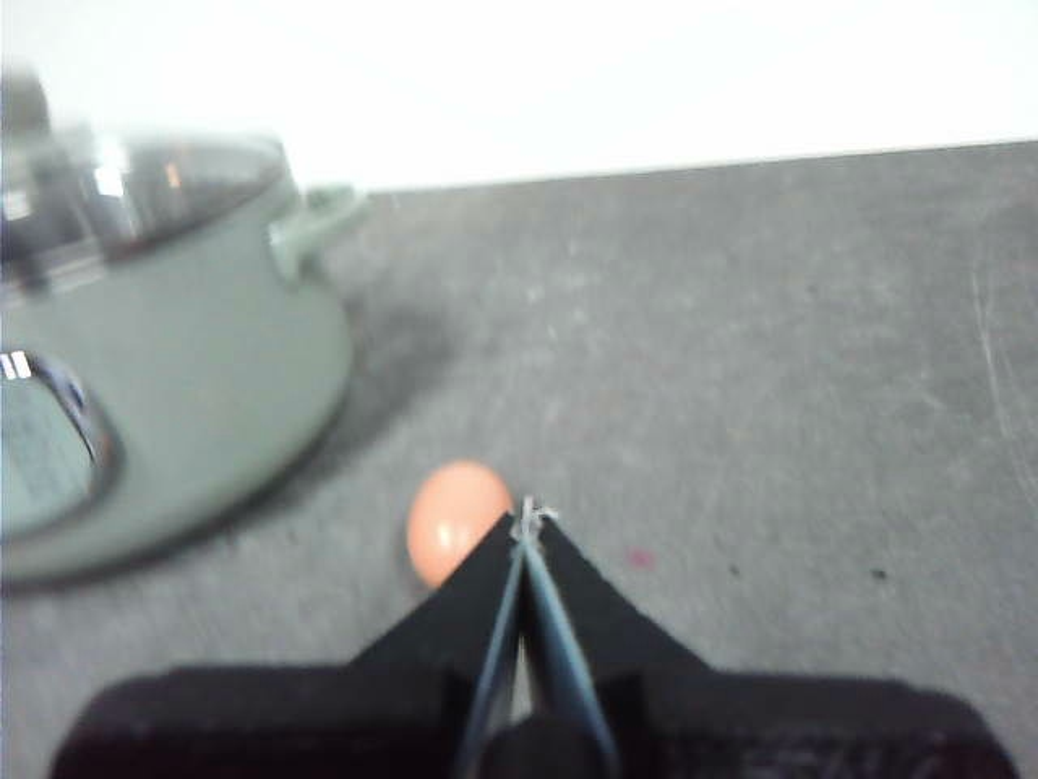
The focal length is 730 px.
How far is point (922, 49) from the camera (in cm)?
62.2
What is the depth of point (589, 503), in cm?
33.0
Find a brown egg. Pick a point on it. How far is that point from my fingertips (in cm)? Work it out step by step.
Where the fingertips would meet: pixel (531, 528), depth: about 13.4 cm
Brown egg: pixel (463, 495), depth: about 29.1 cm
Forward = object depth - fingertip depth = 29.1 - 13.4 = 15.7 cm
Right of the fingertips: about -2.7 cm
Down from the fingertips: about 1.7 cm
Total distance = sqrt(forward^2 + right^2 + down^2) = sqrt(15.7^2 + (-2.7)^2 + 1.7^2) = 16.0 cm
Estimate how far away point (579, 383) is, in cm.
41.5
